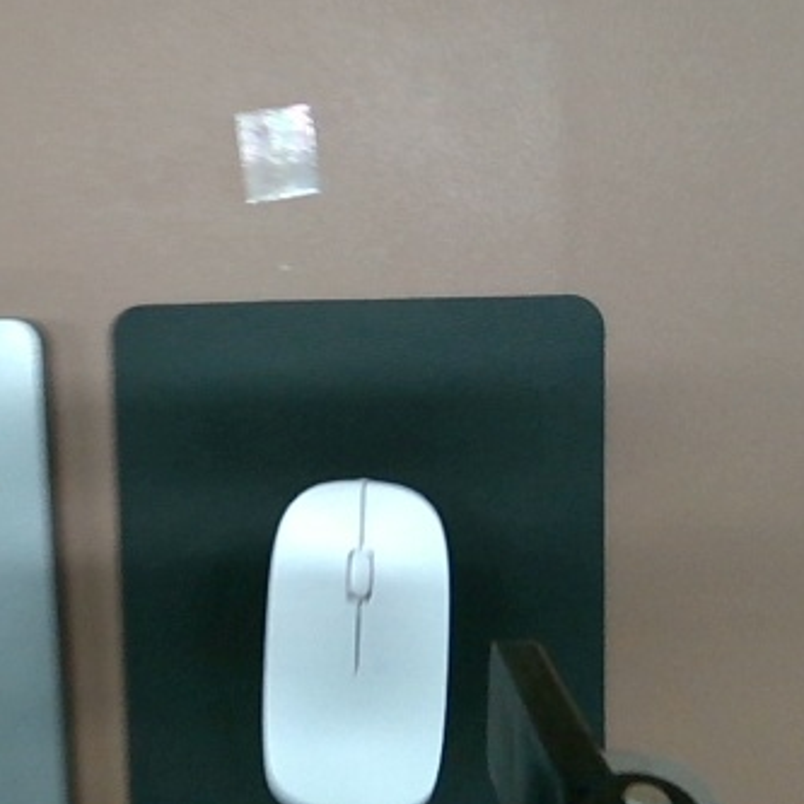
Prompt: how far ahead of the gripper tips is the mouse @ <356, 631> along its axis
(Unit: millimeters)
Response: approximately 133 mm

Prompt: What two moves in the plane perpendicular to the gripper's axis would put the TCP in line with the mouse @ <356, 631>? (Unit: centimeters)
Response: right: 3.6 cm, down: 5.4 cm

